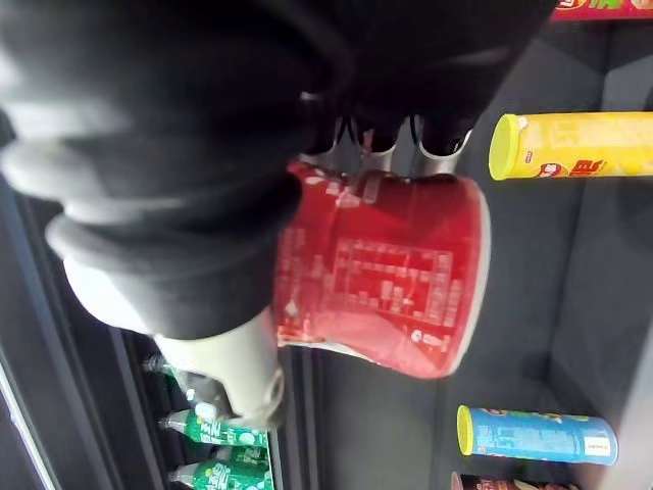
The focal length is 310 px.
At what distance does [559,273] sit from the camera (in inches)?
20.31

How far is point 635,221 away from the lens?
38.6 cm

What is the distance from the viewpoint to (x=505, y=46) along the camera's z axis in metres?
0.06

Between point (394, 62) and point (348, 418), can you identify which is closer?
point (394, 62)

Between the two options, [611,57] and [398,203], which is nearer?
[398,203]

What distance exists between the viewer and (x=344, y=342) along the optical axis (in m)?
0.09

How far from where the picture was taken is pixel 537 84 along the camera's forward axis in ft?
1.40

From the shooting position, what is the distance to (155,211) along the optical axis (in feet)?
0.16

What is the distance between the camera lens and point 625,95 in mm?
377

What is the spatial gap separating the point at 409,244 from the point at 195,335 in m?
0.06

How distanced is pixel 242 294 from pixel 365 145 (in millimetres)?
90

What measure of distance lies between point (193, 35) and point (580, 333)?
652 millimetres

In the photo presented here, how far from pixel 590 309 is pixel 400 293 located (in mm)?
563

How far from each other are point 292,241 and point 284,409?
0.05 m

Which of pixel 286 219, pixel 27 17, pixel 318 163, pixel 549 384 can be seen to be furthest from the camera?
pixel 549 384

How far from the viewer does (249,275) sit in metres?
0.06

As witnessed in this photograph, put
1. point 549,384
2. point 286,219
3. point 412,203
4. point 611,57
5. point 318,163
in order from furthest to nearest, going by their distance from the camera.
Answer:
point 549,384 → point 611,57 → point 318,163 → point 412,203 → point 286,219

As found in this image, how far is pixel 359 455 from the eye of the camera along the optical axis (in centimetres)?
70.0

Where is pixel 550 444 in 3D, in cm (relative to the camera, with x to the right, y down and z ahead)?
(30.6, 24.8, 40.3)

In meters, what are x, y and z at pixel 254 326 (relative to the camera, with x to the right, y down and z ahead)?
(-0.015, 0.016, 0.070)

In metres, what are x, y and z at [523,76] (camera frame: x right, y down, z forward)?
(0.286, -0.251, 0.427)

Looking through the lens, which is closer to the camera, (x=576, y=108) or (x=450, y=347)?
(x=450, y=347)

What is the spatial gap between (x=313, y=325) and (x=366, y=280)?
20 millimetres
